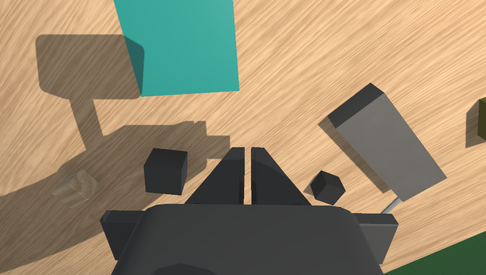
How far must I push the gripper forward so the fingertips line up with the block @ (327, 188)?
About 9.1 cm along the axis.
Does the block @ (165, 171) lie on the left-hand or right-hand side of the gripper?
left
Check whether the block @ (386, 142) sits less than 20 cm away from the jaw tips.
yes
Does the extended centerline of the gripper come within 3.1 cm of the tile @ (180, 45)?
no
